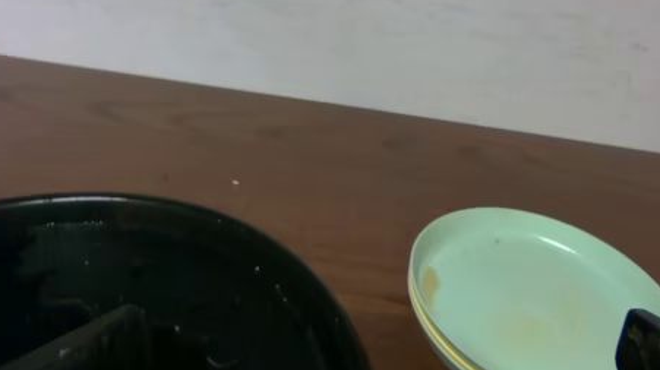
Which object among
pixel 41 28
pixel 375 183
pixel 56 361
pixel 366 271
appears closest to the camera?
pixel 56 361

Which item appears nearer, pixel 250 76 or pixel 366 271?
pixel 366 271

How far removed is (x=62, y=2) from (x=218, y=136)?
0.908 ft

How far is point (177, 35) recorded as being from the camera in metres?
0.603

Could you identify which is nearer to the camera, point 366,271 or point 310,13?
point 366,271

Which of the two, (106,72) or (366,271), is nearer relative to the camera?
(366,271)

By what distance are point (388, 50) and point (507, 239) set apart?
281 millimetres

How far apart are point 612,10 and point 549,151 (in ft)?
0.571

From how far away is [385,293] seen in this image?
1.147 ft

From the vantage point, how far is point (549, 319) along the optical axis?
0.331 metres

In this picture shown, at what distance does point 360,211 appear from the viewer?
1.445 ft

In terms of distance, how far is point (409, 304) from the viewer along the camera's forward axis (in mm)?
340

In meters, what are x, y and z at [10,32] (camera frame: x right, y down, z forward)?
(-0.408, -0.196, 0.647)

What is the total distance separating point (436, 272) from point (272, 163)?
0.222 metres

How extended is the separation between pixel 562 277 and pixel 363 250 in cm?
16.1

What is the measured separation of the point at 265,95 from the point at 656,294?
490 millimetres

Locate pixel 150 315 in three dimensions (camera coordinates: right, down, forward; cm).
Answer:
(-11.4, 8.3, 31.7)

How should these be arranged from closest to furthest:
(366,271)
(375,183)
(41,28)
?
1. (366,271)
2. (375,183)
3. (41,28)

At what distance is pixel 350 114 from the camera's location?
2.002ft

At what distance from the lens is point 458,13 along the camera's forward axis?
526mm

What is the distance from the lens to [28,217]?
1.190ft

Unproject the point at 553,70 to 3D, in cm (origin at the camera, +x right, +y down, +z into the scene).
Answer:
(26.7, -13.6, 53.8)

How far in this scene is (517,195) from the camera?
0.475 metres
